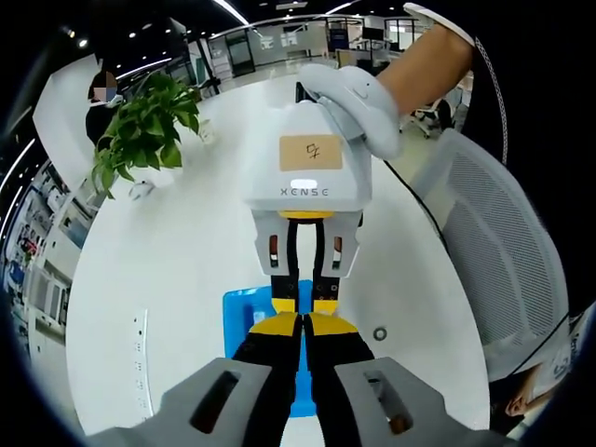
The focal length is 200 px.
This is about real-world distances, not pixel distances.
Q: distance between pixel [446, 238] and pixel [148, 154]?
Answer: 27.4 in
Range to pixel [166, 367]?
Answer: 8.1 in
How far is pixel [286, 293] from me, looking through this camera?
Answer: 6.3 in
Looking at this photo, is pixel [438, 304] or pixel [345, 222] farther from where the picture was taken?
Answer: Pixel [438, 304]
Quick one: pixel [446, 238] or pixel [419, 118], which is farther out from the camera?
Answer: Pixel [419, 118]
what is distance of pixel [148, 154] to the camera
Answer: 13.7 in
